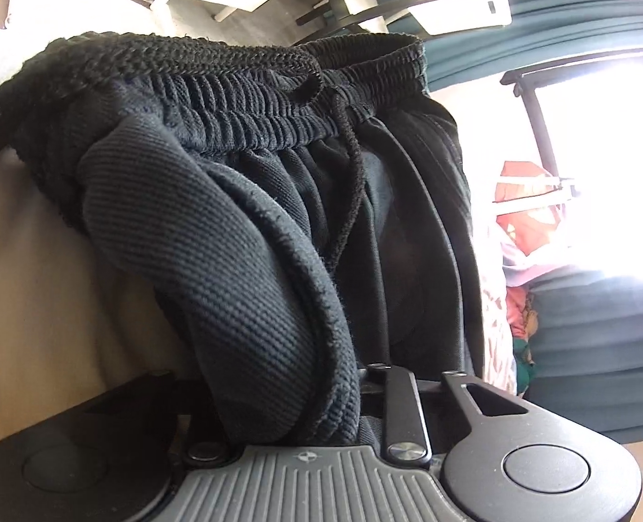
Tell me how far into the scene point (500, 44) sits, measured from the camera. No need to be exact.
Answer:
It's 52 in away.
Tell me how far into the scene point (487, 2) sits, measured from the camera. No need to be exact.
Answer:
It's 34 in away.
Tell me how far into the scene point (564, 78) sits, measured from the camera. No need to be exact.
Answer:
It's 54 in away.
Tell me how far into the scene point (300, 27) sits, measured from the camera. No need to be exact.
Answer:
It's 61 in away.
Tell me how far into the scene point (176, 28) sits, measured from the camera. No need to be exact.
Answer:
It's 37 in away.
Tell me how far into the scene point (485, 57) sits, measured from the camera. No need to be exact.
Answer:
It's 55 in away.
